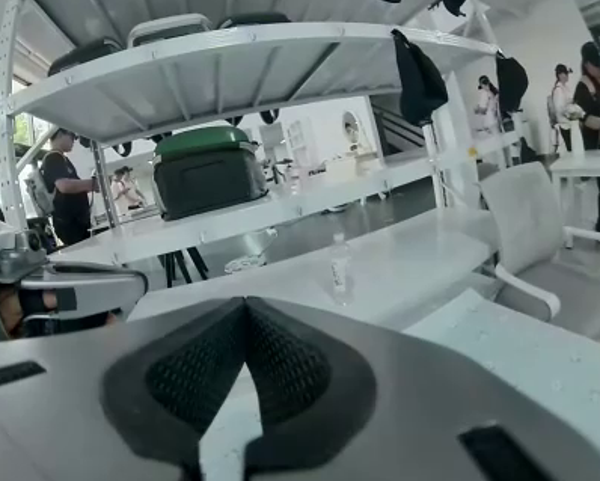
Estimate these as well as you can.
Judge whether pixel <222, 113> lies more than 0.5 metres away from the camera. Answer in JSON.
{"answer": true}
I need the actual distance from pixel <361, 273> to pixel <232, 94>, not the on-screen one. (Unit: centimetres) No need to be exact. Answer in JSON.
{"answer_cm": 89}
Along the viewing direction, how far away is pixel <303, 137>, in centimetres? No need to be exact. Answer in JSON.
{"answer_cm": 430}
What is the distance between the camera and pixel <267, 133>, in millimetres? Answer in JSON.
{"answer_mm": 4488}
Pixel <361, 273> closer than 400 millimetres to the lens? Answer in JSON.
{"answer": false}
